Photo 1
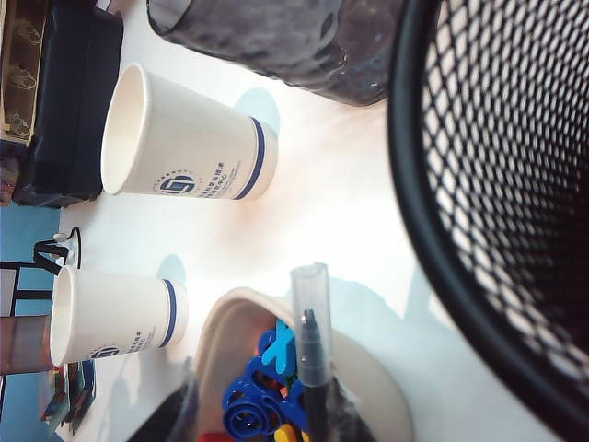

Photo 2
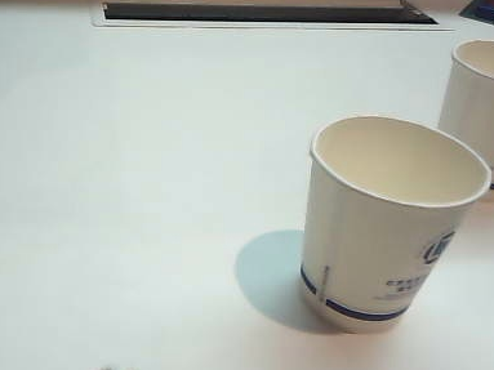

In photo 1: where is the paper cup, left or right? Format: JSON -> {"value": "left"}
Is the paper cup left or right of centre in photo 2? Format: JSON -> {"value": "right"}
